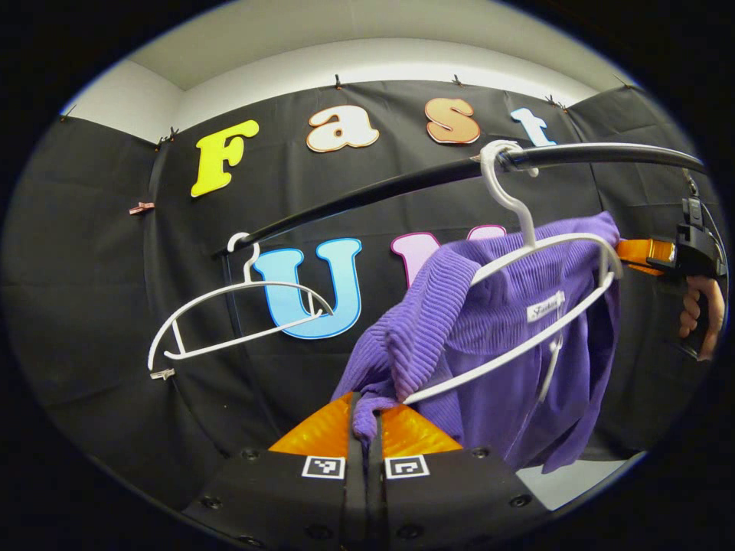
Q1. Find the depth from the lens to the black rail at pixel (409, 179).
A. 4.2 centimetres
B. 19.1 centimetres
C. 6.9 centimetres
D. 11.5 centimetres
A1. B

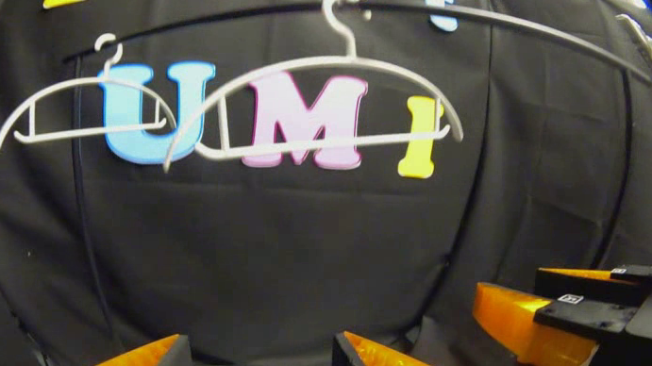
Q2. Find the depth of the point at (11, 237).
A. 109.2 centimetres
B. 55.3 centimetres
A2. B

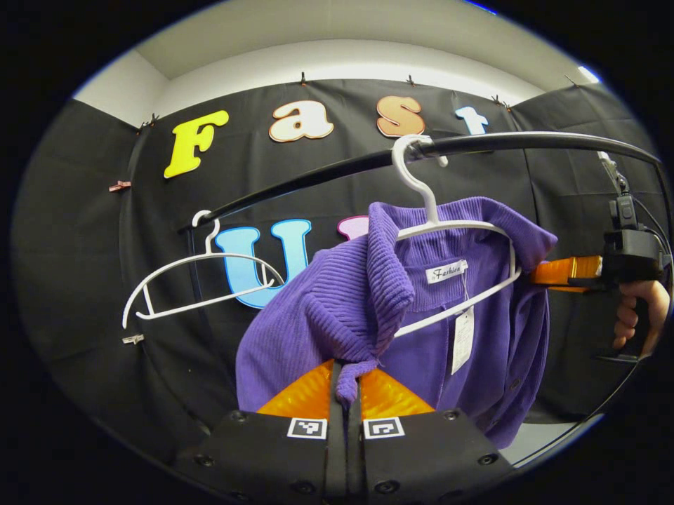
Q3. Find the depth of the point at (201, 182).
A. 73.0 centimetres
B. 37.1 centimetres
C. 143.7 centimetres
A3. A

